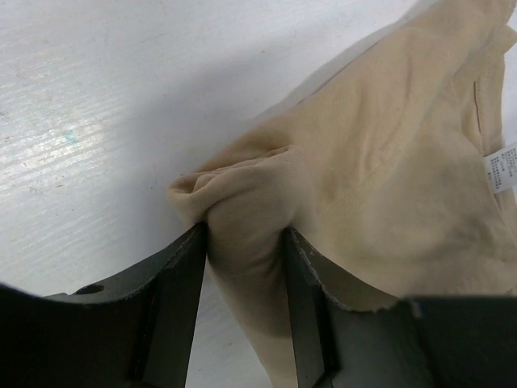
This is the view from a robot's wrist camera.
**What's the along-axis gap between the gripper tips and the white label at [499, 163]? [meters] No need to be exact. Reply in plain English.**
The approach-axis offset between the TCP and the white label at [499, 163] is 0.08 meters.

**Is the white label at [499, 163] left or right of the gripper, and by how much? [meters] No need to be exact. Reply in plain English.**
I need to move sideways to line up with the white label at [499, 163], and the move is 0.18 meters to the right.

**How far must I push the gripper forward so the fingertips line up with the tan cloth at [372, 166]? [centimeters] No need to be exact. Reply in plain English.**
Along the gripper's pointing direction, the tan cloth at [372, 166] lies ahead of the fingertips by 5 centimeters.

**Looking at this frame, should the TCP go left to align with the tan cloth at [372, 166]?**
no

